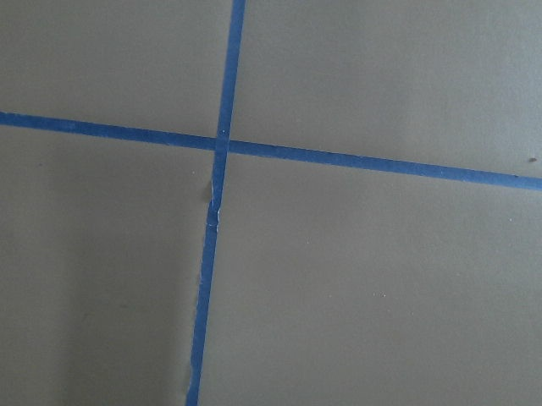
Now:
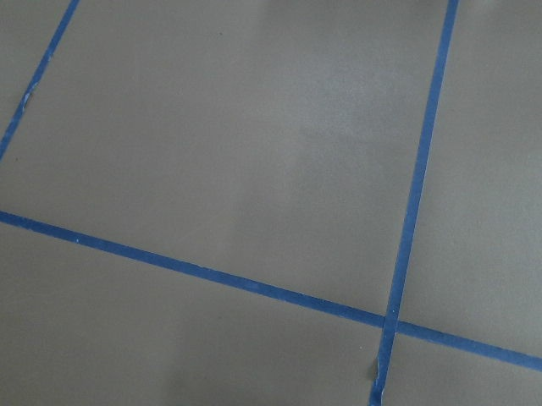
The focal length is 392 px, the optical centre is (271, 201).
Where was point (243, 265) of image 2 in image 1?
[53, 104]
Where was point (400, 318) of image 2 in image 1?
[231, 137]
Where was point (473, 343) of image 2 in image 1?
[305, 152]
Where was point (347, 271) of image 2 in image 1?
[171, 96]
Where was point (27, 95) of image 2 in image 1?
out of view
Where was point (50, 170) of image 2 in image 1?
out of view
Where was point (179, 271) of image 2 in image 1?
out of view
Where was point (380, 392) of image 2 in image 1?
[216, 212]
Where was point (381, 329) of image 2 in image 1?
[213, 151]
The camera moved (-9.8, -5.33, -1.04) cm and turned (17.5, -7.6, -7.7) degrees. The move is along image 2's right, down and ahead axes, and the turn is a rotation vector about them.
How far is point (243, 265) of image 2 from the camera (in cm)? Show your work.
In image 1: (53, 104)
Lens distortion: small
Corrected for the turn = (53, 104) rotated by (-17.5, 7.6, 7.7) degrees = (129, 205)
Shift in x = 129 − 243 = -114 px
Pixels from centre = 129 − 271 = -142 px
Depth = (focal length × move right − pixels from centre × move ahead) / shift = (392 × (-9.8) − (-142) × (-1.04)) / (-114) = (-3841.6 − 147.68) / (-114) = -3989.28 / (-114) = 35.0 cm
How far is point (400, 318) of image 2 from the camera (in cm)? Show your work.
In image 1: (231, 137)
Lens distortion: small
Corrected for the turn = (231, 137) rotated by (-17.5, 7.6, 7.7) degrees = (284, 256)
Shift in x = 284 − 400 = -116 px
Pixels from centre = 284 − 271 = 13 px
Depth = (focal length × move right − pixels from centre × move ahead) / shift = (392 × (-9.8) − 13 × (-1.04)) / (-116) = (-3841.6 − (-13.52)) / (-116) = -3828.08 / (-116) = 33.0 cm
